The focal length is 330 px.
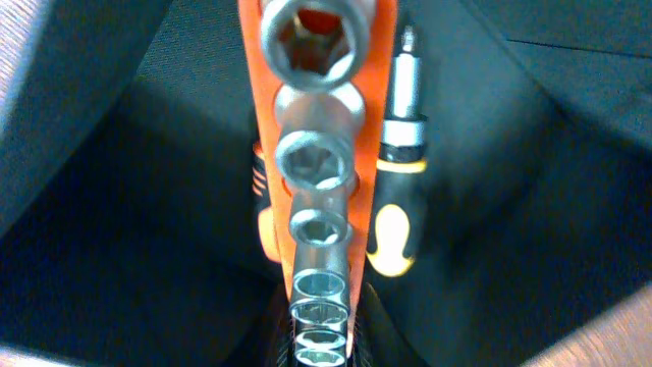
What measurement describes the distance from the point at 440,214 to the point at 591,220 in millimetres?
70

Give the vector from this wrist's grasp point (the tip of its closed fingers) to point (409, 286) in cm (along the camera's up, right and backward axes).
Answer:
(-3.2, 5.3, -11.4)

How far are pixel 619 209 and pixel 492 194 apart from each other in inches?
2.23

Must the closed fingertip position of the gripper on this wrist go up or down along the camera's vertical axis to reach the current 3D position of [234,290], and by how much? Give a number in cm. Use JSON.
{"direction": "down", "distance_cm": 2.4}

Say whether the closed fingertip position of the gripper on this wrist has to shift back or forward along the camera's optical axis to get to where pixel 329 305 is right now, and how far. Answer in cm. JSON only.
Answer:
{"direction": "back", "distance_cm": 2.1}

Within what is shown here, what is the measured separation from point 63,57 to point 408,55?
0.12 meters

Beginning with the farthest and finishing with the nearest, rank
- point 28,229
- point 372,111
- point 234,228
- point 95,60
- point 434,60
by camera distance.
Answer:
point 234,228 → point 434,60 → point 28,229 → point 95,60 → point 372,111

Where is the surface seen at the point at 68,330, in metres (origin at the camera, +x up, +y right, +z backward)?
(-0.051, -0.090, -0.114)

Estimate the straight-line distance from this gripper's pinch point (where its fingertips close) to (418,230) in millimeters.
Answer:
83

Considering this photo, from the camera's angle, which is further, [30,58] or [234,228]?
[234,228]

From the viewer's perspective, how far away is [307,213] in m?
0.06

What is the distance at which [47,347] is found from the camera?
4.24 inches

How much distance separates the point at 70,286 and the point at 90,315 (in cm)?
1.4

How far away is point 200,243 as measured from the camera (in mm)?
184

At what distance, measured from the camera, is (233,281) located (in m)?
0.18

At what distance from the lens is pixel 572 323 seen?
13.4cm

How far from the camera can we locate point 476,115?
0.17m

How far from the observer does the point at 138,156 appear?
15.7 cm

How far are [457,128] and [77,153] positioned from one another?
176 millimetres

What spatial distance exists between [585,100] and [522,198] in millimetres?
59

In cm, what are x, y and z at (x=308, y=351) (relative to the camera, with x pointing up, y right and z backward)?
(-4.3, -0.5, -8.6)

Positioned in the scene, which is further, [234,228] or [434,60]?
[234,228]

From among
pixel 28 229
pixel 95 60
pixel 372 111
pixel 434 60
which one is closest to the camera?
pixel 372 111

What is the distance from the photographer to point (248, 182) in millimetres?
170

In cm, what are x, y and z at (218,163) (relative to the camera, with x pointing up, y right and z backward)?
(1.0, -5.4, -16.3)

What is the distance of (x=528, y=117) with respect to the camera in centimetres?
16.7
